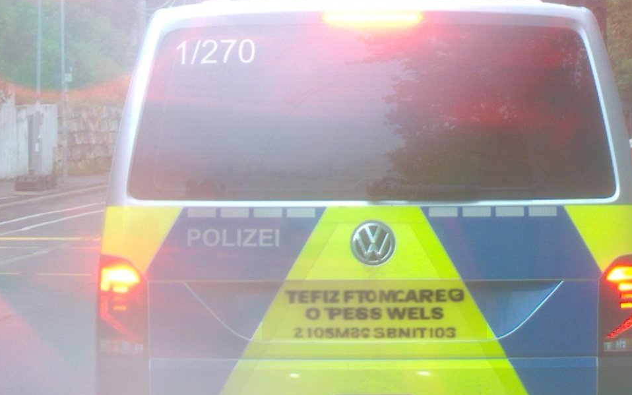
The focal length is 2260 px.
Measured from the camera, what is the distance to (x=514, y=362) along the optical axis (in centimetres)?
698

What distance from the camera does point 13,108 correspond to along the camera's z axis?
45782 millimetres

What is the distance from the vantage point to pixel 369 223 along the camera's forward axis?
699cm

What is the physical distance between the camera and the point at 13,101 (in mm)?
45342

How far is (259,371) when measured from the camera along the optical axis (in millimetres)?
7005

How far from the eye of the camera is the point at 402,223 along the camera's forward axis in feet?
22.9

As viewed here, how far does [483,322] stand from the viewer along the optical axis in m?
6.99

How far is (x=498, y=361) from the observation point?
22.9ft
